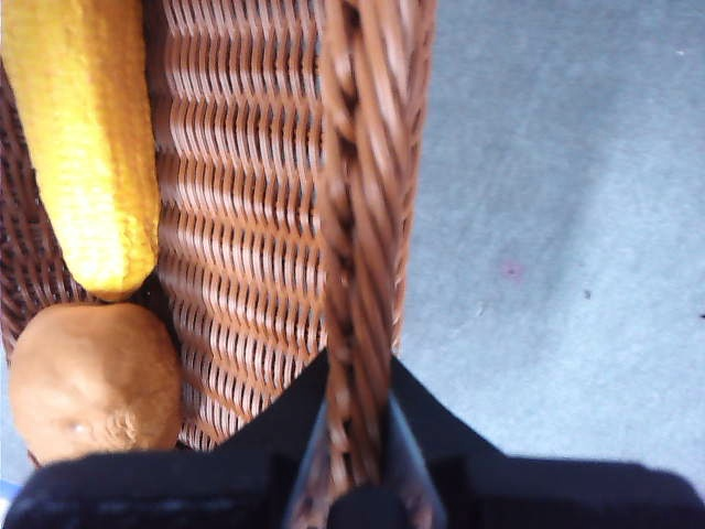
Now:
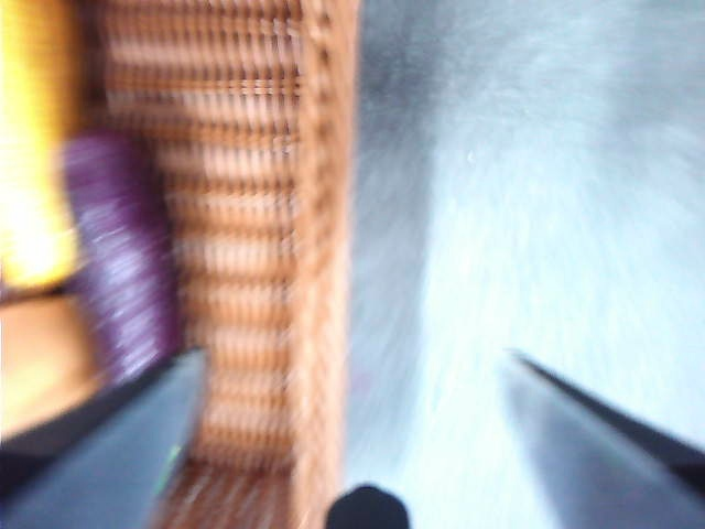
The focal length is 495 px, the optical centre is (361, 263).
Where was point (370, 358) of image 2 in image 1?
[517, 257]
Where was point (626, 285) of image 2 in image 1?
out of view
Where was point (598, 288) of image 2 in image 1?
out of view
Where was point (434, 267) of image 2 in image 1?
[607, 170]
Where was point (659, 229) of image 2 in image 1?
out of view
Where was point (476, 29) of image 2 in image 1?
out of view
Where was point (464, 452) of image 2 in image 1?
on the gripper
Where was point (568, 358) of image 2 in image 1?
out of view
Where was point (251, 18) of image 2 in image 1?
out of view
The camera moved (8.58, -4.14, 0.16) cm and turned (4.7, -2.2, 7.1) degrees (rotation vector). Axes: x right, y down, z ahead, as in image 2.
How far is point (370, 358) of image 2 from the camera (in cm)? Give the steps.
In image 1: (517, 257)
Lens distortion: small
Corrected for the turn = (517, 257) rotated by (-4.7, 2.2, -7.1) degrees = (539, 277)
Disparity in x = 539 − 370 = 169 px
Pixels from centre = 539 − 361 = 178 px
Depth = (focal length × move right − pixels from centre × move ahead) / disparity = (495 × 8.58 − 178 × 0.16) / 169 = (4247.1 − 28.48) / 169 = 4218.62 / 169 = 25.0 cm
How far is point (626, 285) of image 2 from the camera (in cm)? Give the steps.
In image 1: out of view, so can't triangulate
Depth ≈ 21.7 cm
